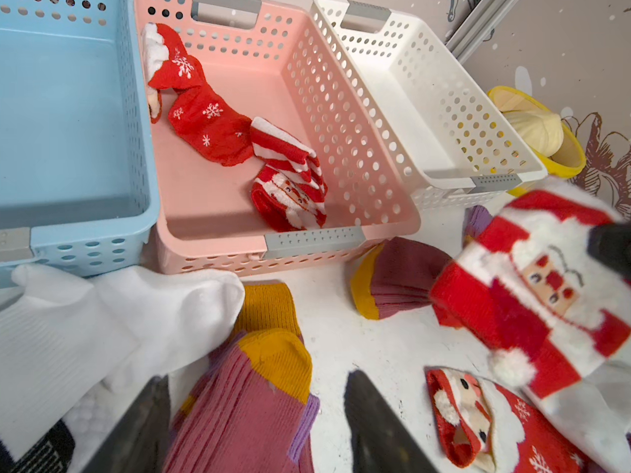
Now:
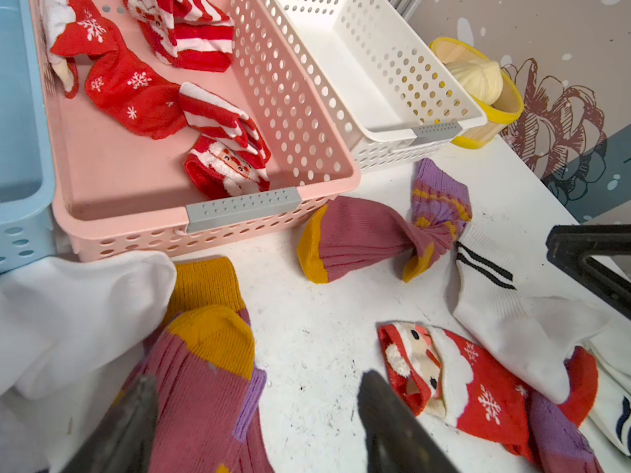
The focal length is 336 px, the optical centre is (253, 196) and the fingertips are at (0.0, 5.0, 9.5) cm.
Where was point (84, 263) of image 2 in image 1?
[166, 275]
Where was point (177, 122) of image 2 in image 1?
[245, 152]
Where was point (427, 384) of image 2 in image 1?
[476, 436]
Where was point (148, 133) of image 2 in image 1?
[219, 160]
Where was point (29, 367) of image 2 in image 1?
[118, 364]
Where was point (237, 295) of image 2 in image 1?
[294, 320]
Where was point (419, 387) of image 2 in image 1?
[468, 438]
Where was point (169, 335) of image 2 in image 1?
[238, 351]
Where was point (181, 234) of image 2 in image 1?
[253, 259]
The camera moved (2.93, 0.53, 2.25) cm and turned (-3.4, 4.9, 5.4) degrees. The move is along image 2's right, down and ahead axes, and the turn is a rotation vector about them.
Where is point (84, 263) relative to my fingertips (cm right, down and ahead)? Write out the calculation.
In image 1: (166, 275)
Lens distortion: small
Corrected for the turn = (166, 275) rotated by (3.4, -4.9, -5.4) degrees = (143, 265)
Parallax in x = 143 − 84 = 59 px
Pixels from centre = 143 − 253 = -110 px
Depth = (focal length × move right − pixels from centre × move ahead) / parallax = (336 × 2.93 − (-110) × 2.25) / 59 = (984.48 − (-247.5)) / 59 = 1231.98 / 59 = 20.9 cm
Right of the camera ≈ -10.6 cm
Down from the camera ≈ 3.9 cm
Offset = (right, down, depth) − fingertips = (-10.6, 3.9, 20.9) − (0.0, 5.0, 9.5) = (-10.6, -1.1, 11.4) cm
Between the fingers? no
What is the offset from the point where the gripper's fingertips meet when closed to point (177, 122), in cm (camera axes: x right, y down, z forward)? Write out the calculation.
In image 1: (245, 152)
Lens distortion: small
Corrected for the turn = (245, 152) rotated by (3.4, -4.9, -5.4) degrees = (211, 134)
Parallax in x = 211 − 177 = 34 px
Pixels from centre = 211 − 253 = -42 px
Depth = (focal length × move right − pixels from centre × move ahead) / parallax = (336 × 2.93 − (-42) × 2.25) / 34 = (984.48 − (-94.5)) / 34 = 1078.98 / 34 = 31.7 cm
Right of the camera ≈ -7.3 cm
Down from the camera ≈ -6.6 cm
Offset = (right, down, depth) − fingertips = (-7.3, -6.6, 31.7) − (0.0, 5.0, 9.5) = (-7.3, -11.6, 22.2) cm
Between the fingers? no
